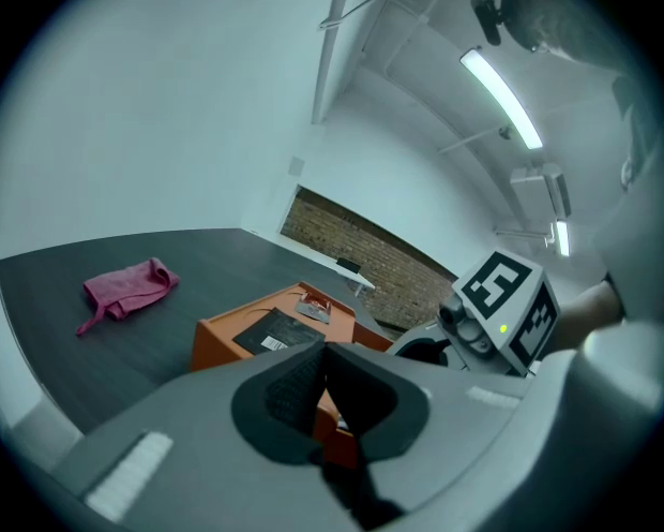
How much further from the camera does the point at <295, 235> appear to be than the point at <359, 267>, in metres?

0.32

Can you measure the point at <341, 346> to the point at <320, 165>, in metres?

1.94

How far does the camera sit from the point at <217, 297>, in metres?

0.26

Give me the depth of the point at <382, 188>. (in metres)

1.82

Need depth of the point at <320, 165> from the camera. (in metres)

1.64

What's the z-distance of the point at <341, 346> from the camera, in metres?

0.10

